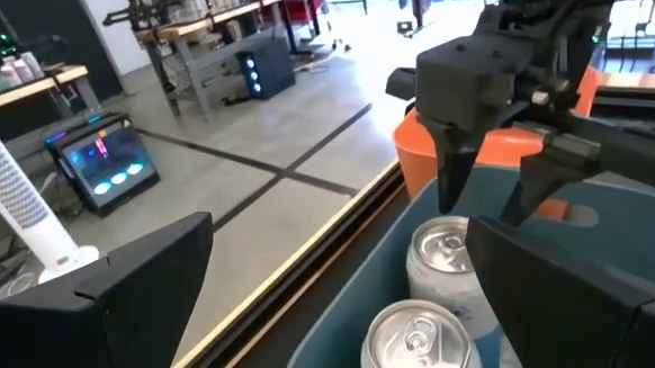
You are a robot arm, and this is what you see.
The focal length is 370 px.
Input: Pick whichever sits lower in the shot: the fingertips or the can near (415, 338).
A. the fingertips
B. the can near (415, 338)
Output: B
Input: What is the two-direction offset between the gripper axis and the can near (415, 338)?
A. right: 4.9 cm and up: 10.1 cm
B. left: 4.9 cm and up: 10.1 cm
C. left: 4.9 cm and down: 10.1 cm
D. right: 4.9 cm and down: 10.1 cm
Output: D
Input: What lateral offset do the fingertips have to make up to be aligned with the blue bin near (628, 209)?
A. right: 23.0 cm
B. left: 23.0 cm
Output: A
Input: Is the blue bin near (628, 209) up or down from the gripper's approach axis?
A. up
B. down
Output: B
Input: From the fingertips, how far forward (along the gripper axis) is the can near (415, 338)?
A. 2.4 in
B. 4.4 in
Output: A
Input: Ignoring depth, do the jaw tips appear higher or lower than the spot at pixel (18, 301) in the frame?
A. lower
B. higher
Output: B
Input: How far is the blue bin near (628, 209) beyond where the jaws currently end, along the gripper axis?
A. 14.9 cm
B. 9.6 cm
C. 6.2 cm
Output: A
